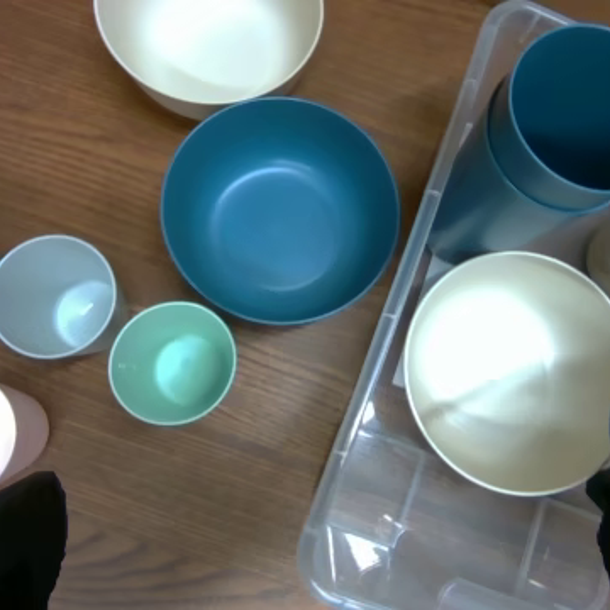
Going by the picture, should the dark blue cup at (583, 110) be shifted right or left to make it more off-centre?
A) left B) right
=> B) right
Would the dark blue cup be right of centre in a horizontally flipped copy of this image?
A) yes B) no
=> B) no
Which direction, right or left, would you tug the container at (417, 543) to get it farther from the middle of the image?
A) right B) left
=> A) right
